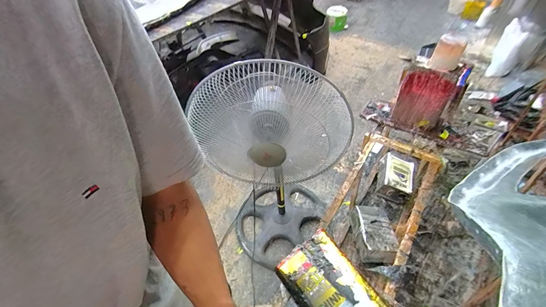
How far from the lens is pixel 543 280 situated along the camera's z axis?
46.5cm

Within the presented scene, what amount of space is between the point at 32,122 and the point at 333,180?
4.949 ft

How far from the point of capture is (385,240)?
3.813 feet

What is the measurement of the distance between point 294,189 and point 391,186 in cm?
51.9

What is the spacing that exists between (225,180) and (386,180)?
91.0cm

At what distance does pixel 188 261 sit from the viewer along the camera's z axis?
353mm

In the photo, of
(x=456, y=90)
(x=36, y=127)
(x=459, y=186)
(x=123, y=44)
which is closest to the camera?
(x=36, y=127)

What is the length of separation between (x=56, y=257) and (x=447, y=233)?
1.527 meters

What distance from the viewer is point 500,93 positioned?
2.043 meters

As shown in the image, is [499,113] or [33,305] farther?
[499,113]

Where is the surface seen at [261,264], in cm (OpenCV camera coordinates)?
(-5.6, 53.6, 128.0)

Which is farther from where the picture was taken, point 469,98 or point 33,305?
point 469,98

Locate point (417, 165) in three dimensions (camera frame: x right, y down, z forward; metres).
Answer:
(0.861, 0.074, 1.586)

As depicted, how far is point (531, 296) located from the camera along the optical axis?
1.447 ft

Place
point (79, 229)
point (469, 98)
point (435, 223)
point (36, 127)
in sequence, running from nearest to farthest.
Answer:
point (36, 127) → point (79, 229) → point (435, 223) → point (469, 98)

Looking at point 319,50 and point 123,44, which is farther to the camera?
point 319,50

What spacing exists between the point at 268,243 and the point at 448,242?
2.901ft

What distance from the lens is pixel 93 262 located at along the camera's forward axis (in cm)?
26.4

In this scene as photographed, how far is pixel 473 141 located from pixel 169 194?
1.117m

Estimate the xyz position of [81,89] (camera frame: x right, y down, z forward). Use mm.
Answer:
(-143, -48, 198)

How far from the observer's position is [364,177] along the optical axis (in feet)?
5.178

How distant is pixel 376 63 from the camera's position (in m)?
2.384

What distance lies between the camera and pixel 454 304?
1.105 meters
